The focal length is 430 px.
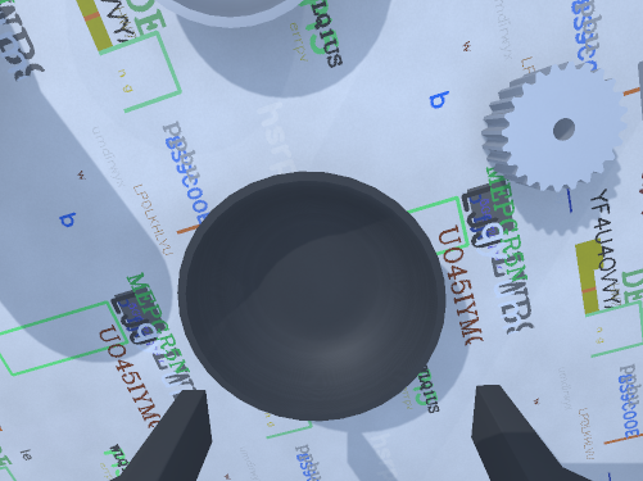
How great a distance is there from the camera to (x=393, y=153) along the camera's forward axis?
17.0 centimetres

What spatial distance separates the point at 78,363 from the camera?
20.2cm

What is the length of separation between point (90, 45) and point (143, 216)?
0.210 ft

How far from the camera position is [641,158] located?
0.538 ft

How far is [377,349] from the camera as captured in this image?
177 millimetres

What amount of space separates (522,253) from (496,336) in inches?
1.55

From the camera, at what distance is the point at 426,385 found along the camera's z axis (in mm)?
193

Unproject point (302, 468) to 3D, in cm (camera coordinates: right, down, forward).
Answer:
(-0.9, 11.6, 20.9)

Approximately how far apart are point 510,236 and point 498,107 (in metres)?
0.052

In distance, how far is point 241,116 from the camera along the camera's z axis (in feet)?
0.562

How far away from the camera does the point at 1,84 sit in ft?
0.573

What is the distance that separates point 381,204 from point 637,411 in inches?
6.46

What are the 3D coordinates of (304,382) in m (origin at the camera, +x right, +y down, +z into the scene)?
(-0.006, 0.061, 0.178)

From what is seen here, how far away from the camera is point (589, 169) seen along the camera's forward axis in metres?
0.144
